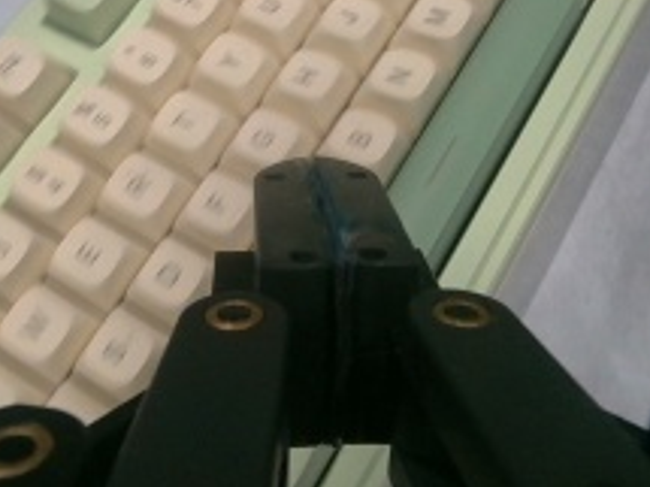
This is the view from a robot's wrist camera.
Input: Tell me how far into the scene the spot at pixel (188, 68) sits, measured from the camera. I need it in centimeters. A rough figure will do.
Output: 17 cm
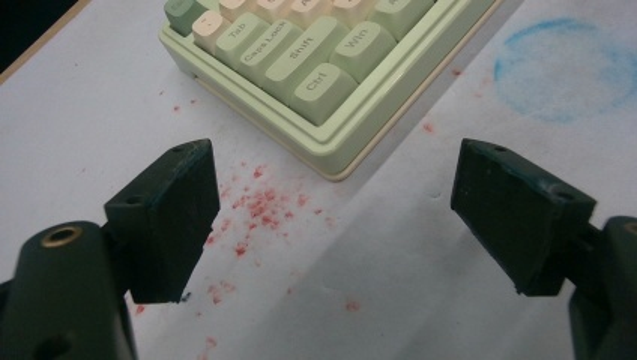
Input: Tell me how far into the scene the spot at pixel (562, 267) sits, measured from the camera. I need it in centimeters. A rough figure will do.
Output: 8 cm
